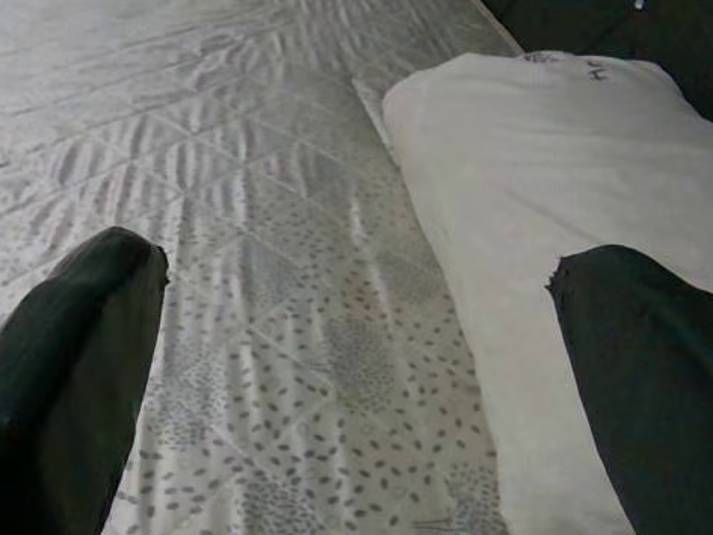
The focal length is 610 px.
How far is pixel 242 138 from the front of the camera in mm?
816

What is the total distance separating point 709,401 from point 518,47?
45.83 inches

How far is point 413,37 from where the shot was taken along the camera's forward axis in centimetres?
113.0

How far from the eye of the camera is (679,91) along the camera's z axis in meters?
0.74

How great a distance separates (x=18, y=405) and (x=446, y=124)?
0.67m

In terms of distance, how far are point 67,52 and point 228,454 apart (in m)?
0.77

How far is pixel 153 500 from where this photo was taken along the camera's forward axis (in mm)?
443

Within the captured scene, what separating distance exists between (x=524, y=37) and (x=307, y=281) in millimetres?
734

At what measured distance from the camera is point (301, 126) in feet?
2.82

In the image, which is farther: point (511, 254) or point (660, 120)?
point (660, 120)

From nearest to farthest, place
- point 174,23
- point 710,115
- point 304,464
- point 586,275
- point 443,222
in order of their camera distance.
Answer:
1. point 586,275
2. point 304,464
3. point 443,222
4. point 710,115
5. point 174,23

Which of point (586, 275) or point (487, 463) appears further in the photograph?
point (487, 463)

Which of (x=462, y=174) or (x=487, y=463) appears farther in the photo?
(x=462, y=174)

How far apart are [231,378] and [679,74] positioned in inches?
25.13

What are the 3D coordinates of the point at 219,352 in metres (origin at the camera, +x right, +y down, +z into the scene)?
(-0.123, 0.076, 0.548)

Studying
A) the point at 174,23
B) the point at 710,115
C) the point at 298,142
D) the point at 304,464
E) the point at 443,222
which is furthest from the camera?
the point at 174,23

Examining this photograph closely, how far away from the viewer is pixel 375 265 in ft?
2.20

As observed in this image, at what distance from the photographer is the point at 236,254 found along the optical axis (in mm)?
648

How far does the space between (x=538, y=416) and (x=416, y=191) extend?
0.35 metres

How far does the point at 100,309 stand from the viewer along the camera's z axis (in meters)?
0.07

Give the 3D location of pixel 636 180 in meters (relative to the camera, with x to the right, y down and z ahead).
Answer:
(0.236, -0.074, 0.538)

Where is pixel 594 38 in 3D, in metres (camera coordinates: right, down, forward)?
(0.348, -0.337, 0.917)

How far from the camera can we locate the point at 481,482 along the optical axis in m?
0.50
